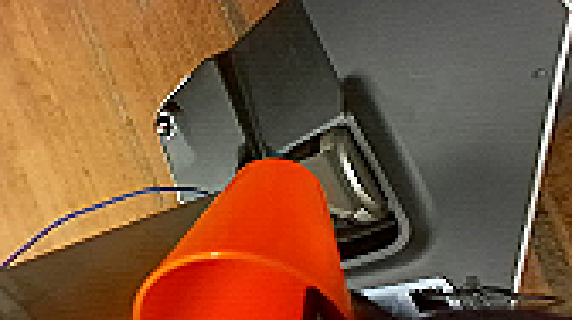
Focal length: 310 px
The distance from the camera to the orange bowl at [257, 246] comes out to 0.09 m.
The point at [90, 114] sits 1.27 m from the camera.
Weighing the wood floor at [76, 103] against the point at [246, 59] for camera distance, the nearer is the point at [246, 59].
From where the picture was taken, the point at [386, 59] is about 0.38 m away.
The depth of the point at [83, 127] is 1.33 m.
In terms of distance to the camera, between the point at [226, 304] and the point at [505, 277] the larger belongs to the point at [505, 277].
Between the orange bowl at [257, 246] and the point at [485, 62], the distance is 0.35 m.
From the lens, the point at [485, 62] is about 0.33 m away.
